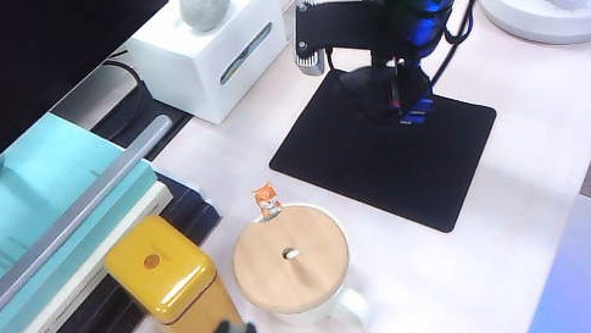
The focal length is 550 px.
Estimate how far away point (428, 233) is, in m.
0.570
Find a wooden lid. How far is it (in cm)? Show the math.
Location: (289, 261)
Opposite edges: (240, 287), (343, 234)
Apparent size = √((343 − 240)² + (287 − 234)²) = 116 px
Real size ≈ 10.1 cm
Distance from the camera = focal length × real size ÷ apparent size = 550 × 10.1 ÷ 116 = 47.9 cm
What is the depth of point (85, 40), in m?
0.521
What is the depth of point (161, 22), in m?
0.675
